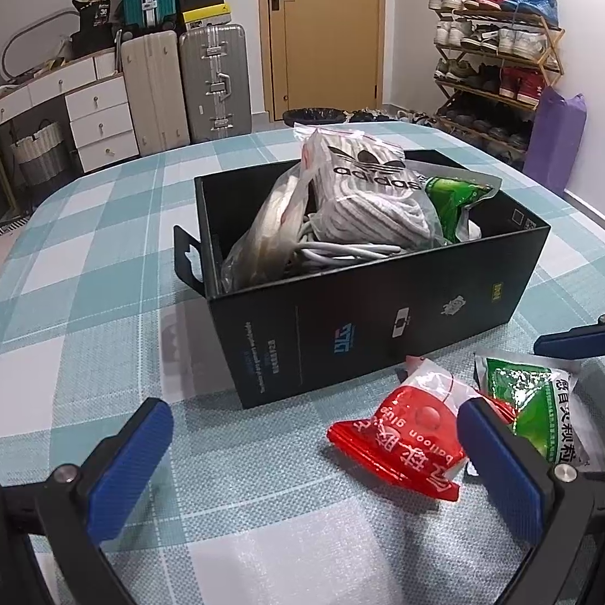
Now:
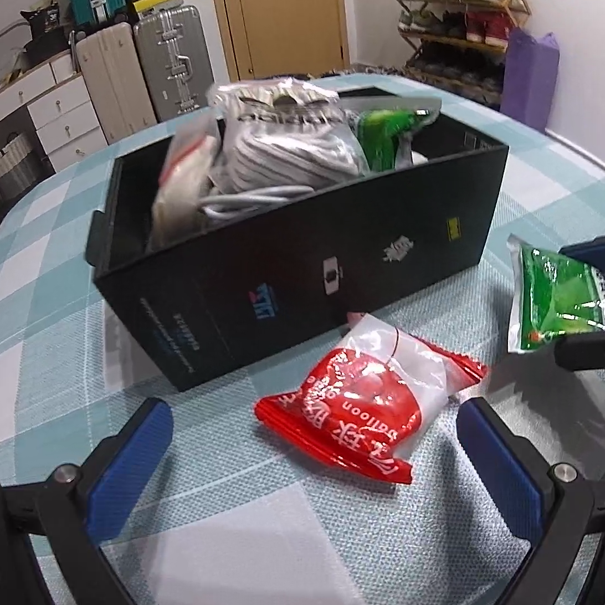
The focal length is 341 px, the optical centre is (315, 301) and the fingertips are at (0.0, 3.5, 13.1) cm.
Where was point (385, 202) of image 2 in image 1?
[452, 266]
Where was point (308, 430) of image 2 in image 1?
[376, 452]
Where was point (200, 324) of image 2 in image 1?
[287, 351]
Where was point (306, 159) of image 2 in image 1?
[395, 220]
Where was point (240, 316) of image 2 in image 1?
[321, 348]
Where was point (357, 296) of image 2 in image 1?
[410, 339]
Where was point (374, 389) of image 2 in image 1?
[435, 422]
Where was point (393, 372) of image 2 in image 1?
[448, 409]
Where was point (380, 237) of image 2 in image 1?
[443, 294]
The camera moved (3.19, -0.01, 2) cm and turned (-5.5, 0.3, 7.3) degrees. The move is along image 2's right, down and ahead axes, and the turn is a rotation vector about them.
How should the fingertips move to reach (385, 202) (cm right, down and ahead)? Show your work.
In image 1: (452, 266)
Lens distortion: too large to triangulate
Depth by eye ≈ 11.9 cm
Right of the camera ≈ 2.5 cm
Down from the camera ≈ -3.6 cm
Offset = (right, down, depth) − fingertips = (2.5, -3.6, 11.9) − (0.0, 3.5, 13.1) = (2.5, -7.1, -1.2) cm
If I closed now, would that point be between the fingertips? no
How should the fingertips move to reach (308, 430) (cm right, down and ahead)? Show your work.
In image 1: (376, 452)
Lens distortion: too large to triangulate
Depth by eye ≈ 11.2 cm
Right of the camera ≈ -0.3 cm
Down from the camera ≈ 4.4 cm
Offset = (right, down, depth) − fingertips = (-0.3, 4.4, 11.2) − (0.0, 3.5, 13.1) = (-0.3, 0.9, -1.9) cm
If I closed now, would that point be between the fingertips? yes
